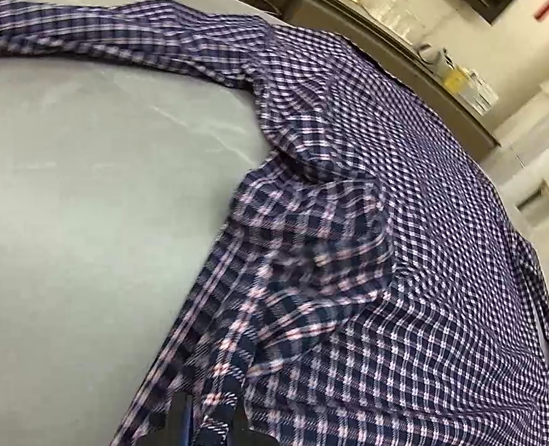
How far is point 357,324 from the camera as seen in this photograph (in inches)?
8.10

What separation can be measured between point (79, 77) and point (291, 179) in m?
0.172

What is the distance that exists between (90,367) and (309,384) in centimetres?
10.1

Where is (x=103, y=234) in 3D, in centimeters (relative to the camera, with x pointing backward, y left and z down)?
(-17.2, 8.4, 0.3)

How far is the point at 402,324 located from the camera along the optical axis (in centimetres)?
22.6

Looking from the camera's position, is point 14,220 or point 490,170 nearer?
point 14,220

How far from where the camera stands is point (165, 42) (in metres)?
0.273

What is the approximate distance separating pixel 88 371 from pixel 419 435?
172mm

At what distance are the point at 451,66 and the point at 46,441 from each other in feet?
6.509

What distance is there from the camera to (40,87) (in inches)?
8.35

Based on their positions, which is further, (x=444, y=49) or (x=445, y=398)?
(x=444, y=49)

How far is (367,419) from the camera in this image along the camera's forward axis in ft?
0.532

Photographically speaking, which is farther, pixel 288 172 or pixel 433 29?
pixel 433 29

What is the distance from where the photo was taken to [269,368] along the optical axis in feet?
0.505

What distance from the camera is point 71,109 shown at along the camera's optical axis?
8.36 inches

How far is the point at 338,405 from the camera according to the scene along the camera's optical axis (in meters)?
0.166

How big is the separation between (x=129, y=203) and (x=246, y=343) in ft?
0.342

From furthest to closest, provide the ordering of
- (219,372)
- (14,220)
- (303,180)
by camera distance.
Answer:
(303,180)
(14,220)
(219,372)

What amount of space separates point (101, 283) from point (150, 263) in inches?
1.10

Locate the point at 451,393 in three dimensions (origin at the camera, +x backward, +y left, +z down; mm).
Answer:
(-227, -132, 111)

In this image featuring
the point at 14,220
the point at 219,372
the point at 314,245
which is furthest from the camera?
the point at 314,245

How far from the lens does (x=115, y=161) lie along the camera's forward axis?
204 mm

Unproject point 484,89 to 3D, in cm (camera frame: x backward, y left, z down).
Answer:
(-167.5, -112.2, -75.9)
